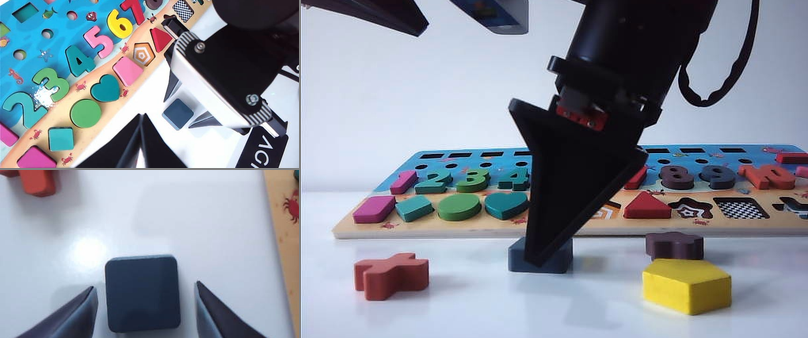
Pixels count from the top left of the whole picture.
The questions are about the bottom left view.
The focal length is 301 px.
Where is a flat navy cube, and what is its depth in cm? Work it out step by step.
Pixel: (143, 293)
Edge pixels: (140, 256), (145, 330)
Span in the image = √((145 - 140)² + (330 - 256)²) = 74 px
Actual span ≈ 3.5 cm
Depth = focal length · actual span / span in the image = 301 · 3.5 / 74 = 14.2 cm
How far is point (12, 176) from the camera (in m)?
0.154
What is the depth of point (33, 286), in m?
0.157
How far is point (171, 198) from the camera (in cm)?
15.6
